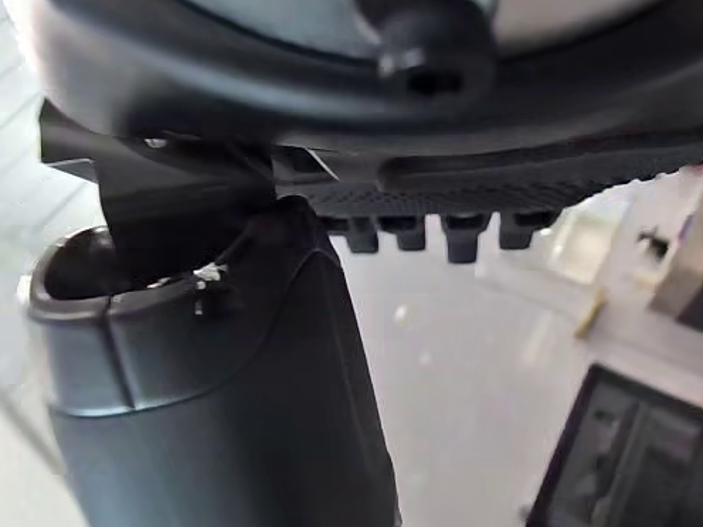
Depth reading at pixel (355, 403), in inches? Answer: 3.1 inches
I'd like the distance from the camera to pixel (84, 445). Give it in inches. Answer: 2.6 inches
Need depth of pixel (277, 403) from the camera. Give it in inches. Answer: 2.5 inches
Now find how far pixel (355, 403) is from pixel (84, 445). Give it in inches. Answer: 1.6 inches
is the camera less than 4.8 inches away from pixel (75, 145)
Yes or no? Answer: yes
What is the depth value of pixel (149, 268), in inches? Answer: 2.6 inches
